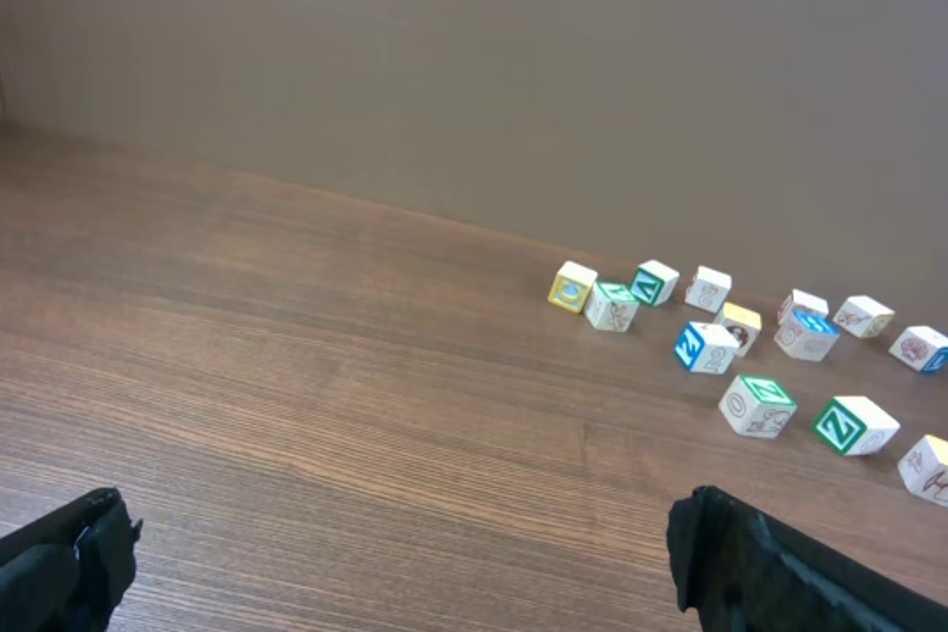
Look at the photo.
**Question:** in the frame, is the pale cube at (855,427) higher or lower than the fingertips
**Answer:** The pale cube at (855,427) is higher in the frame.

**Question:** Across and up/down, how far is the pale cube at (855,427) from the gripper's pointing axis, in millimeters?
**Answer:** It's 307 millimeters right and 166 millimeters down.

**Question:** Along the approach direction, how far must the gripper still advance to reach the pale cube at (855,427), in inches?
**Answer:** The pale cube at (855,427): 9.7 inches.

